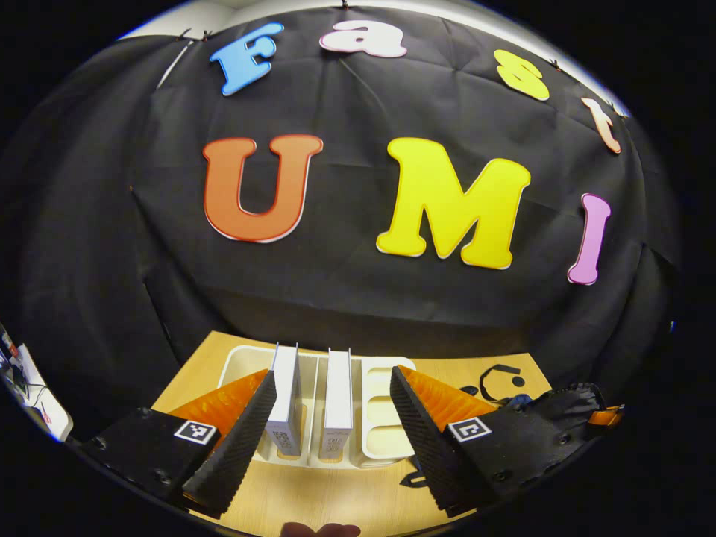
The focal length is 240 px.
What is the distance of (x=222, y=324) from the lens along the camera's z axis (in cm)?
65.7

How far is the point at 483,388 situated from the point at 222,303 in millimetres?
795

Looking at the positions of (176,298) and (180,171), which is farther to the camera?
(176,298)

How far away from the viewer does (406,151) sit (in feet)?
1.34

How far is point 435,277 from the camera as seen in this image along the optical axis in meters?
0.52

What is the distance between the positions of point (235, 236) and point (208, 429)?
0.54 m

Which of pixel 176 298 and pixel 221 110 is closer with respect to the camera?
pixel 221 110

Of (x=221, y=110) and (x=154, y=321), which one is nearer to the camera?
(x=221, y=110)

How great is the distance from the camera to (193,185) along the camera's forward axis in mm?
455

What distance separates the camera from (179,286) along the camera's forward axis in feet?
1.84

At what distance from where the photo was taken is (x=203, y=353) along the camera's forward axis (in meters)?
0.49

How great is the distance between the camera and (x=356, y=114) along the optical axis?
38.7cm

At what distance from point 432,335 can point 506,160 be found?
523 mm

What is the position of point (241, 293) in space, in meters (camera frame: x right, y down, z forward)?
(-0.323, 0.079, 0.593)

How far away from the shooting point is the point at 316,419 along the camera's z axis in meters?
0.37

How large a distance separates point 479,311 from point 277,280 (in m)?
0.52

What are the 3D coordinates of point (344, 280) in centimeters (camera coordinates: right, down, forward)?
(-3.2, 3.0, 54.1)
